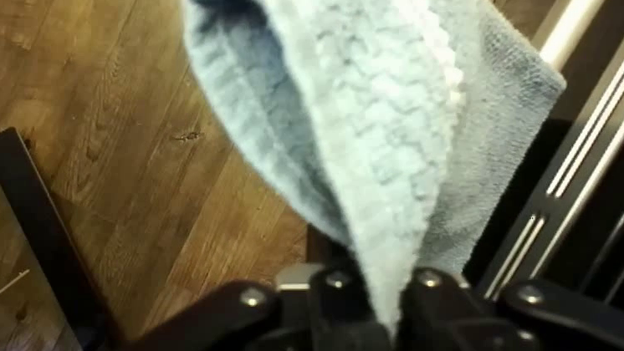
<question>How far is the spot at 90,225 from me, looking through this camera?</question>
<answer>1.22 m.</answer>
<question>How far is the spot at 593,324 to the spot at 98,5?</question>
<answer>1.24 m.</answer>
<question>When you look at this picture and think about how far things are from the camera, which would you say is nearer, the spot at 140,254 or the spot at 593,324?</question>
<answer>The spot at 593,324.</answer>
